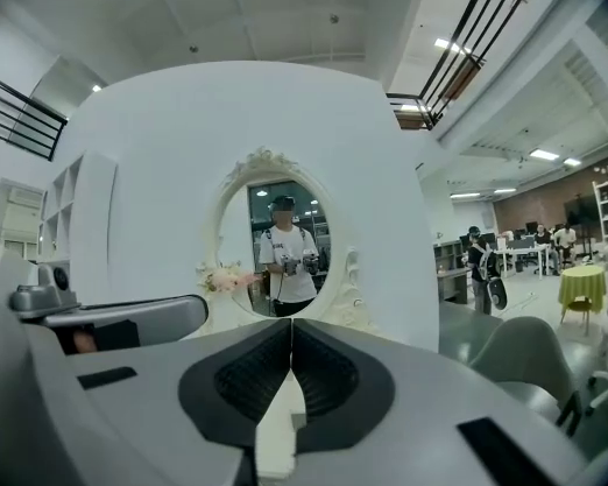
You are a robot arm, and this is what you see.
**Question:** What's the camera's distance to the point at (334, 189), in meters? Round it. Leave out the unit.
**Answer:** 0.64

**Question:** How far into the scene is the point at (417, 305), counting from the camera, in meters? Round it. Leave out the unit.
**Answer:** 0.61

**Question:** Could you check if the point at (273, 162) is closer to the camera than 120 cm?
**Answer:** Yes.

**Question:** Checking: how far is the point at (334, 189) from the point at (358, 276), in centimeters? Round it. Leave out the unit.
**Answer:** 33

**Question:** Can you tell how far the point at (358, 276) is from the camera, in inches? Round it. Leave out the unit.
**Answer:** 24

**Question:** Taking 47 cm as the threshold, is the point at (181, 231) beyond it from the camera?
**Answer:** Yes.

